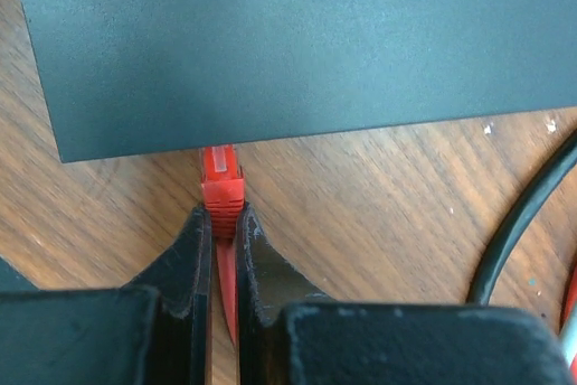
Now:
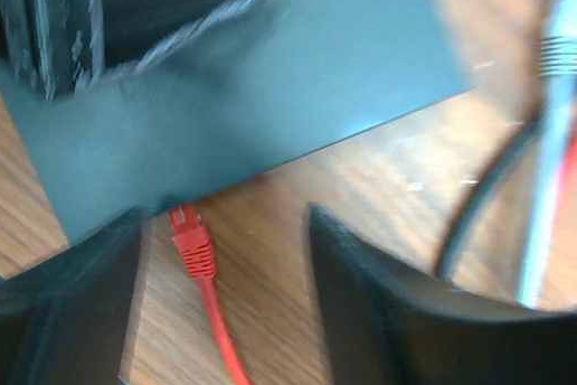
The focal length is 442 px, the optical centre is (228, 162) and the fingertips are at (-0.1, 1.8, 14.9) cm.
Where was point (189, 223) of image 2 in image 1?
[229, 172]
